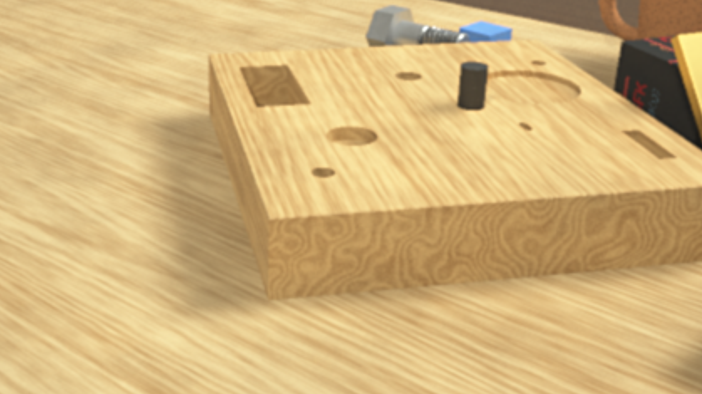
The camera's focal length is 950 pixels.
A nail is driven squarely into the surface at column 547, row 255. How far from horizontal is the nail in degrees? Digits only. 0
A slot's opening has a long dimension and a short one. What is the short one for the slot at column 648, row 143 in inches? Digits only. 0.3
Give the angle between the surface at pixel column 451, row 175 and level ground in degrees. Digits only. 0
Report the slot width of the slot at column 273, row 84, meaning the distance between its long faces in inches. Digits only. 1.0
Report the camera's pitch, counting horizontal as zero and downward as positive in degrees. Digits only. 26
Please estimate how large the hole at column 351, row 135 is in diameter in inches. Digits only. 0.9
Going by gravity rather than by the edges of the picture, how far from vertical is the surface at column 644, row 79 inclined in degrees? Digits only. 0
